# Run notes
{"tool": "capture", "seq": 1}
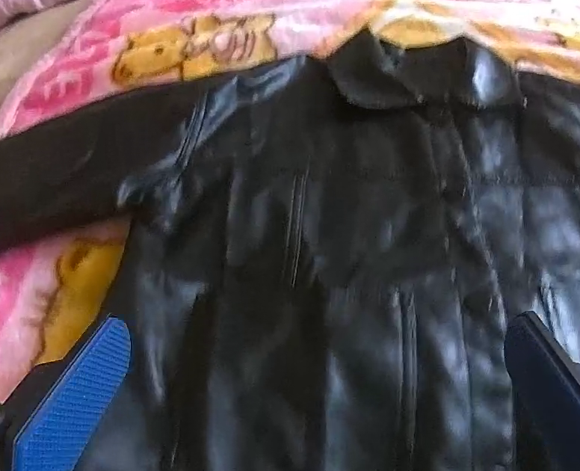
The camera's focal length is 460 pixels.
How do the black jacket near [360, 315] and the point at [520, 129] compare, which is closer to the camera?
black jacket near [360, 315]
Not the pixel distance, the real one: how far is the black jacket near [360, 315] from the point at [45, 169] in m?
0.284
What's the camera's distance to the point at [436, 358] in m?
0.250
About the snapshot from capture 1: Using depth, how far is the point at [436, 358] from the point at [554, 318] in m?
0.087
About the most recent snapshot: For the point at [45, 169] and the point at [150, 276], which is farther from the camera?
point at [45, 169]
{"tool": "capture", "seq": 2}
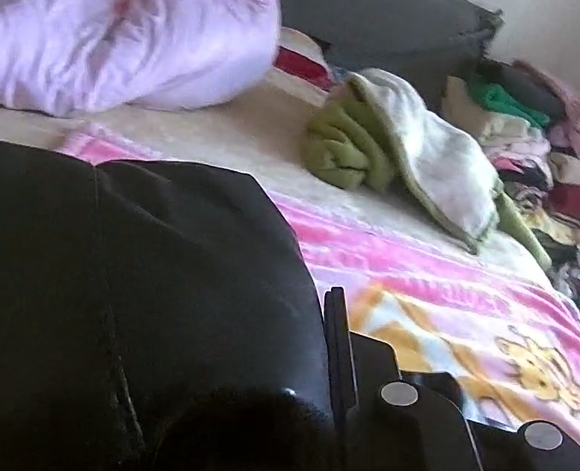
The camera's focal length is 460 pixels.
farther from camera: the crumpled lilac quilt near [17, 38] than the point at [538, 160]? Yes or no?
no
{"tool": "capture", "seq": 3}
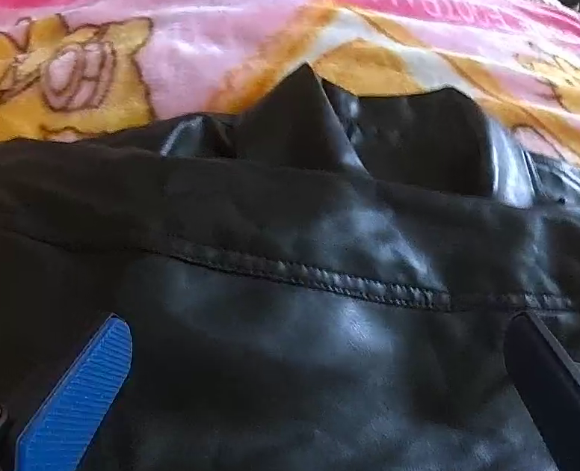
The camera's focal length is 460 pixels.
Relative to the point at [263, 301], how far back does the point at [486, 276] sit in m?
0.031
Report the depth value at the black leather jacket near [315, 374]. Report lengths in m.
0.159
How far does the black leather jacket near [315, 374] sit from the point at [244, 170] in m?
0.090
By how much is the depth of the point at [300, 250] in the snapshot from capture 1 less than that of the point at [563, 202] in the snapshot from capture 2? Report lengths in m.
1.385
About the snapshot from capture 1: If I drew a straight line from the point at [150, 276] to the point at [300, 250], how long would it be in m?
0.102
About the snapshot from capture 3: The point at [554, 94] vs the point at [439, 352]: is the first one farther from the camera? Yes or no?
yes
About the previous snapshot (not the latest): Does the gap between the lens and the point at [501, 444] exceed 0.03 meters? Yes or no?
yes
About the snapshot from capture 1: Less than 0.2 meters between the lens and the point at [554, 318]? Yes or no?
no
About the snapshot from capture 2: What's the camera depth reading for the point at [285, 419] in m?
0.068
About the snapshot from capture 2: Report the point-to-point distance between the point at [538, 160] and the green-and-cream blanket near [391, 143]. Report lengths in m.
1.048
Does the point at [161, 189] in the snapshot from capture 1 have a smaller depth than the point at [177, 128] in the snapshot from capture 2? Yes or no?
yes
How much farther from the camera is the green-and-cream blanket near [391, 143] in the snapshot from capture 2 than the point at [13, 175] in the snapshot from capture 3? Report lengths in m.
0.780
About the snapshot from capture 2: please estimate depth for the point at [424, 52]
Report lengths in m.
1.910
